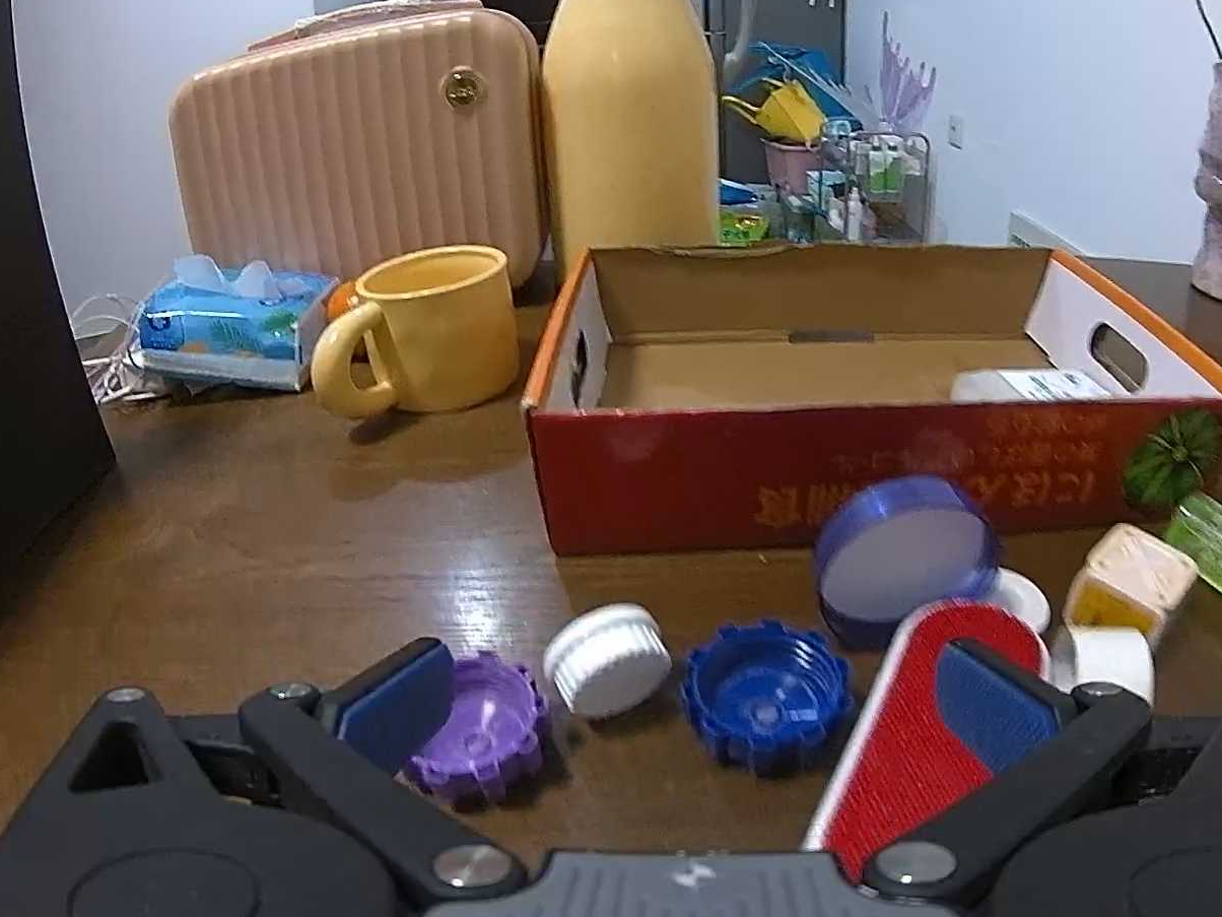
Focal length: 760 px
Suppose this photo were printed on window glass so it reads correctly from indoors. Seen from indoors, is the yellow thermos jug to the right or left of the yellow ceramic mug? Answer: right
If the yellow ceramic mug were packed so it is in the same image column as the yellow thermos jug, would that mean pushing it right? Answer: yes
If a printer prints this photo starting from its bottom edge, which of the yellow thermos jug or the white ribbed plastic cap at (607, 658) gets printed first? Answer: the white ribbed plastic cap
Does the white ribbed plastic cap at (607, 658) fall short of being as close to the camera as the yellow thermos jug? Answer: no
